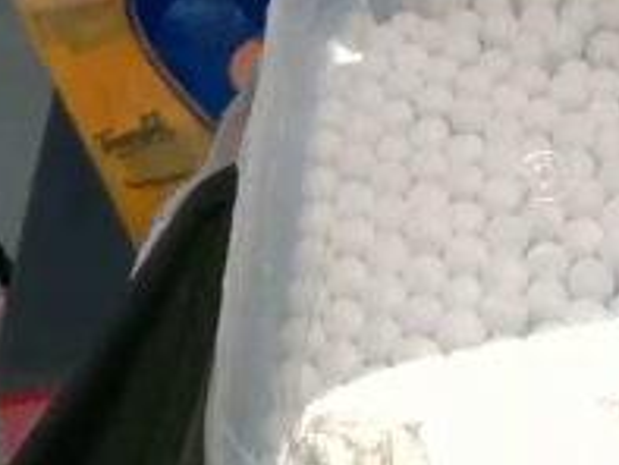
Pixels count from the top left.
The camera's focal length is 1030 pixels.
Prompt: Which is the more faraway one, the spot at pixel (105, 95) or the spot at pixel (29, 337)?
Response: The spot at pixel (29, 337)

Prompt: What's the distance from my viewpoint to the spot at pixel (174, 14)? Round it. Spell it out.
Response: Thirty-seven centimetres

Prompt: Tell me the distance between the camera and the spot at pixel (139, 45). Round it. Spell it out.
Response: Thirty-eight centimetres

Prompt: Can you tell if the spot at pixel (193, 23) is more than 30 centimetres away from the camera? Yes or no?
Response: Yes

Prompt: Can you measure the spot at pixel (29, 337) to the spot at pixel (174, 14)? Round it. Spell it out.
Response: Sixteen centimetres

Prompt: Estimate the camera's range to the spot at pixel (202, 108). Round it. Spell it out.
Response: Forty centimetres

